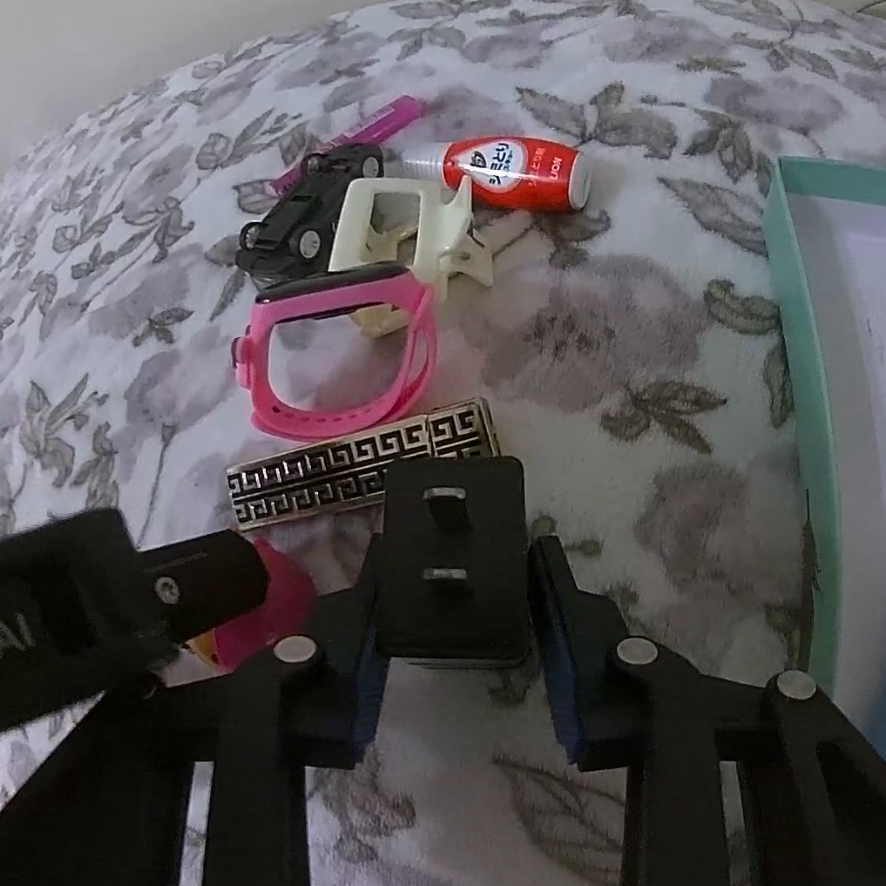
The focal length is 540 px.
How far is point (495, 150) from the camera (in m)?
0.180
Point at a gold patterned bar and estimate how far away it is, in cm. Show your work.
Pixel: (330, 476)
Edges: (353, 434), (373, 503)
Span in pixels = √((373 - 353)² + (503 - 434)²) = 72 px
Real span ≈ 1.9 cm
Depth = focal length × real span / span in pixels = 540 × 1.9 / 72 = 14.2 cm
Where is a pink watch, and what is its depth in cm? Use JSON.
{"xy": [326, 295], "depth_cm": 13.8}
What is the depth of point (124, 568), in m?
0.068
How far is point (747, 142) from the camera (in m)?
0.176
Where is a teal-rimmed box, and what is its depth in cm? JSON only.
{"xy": [800, 178], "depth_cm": 13.7}
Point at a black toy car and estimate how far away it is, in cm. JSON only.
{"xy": [287, 244], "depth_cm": 17.9}
